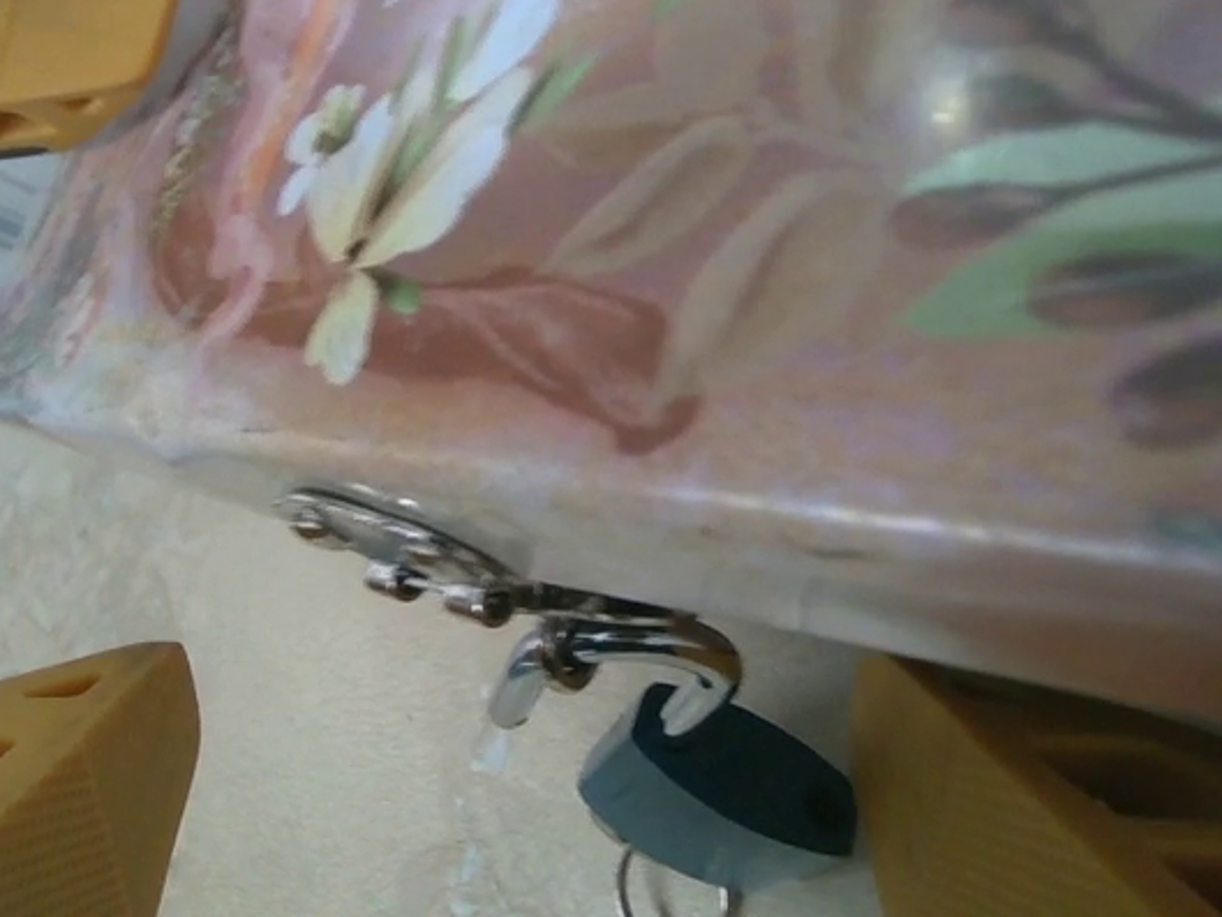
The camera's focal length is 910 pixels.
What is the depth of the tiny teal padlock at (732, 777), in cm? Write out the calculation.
Physical span ≈ 2.0 cm
Endpoints: (685, 874), (762, 719)
Span in pixels = √((762 - 685)² + (874 - 719)²) = 173 px
Depth = focal length · physical span / span in pixels = 910 · 2.0 / 173 = 10.5 cm
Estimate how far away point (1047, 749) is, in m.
0.07
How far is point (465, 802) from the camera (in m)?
0.15
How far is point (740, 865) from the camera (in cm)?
10.4
